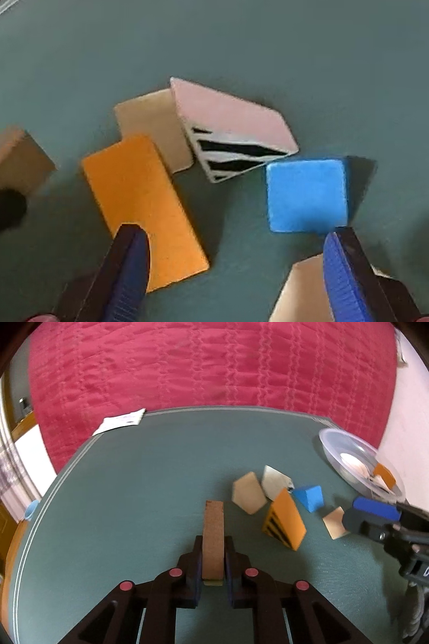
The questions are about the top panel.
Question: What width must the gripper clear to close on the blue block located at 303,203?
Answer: I'd estimate 3.2 cm.

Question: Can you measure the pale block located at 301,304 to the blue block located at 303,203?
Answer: About 3.9 cm, straight-line.

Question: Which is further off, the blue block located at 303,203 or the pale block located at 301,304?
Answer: The blue block, by depth.

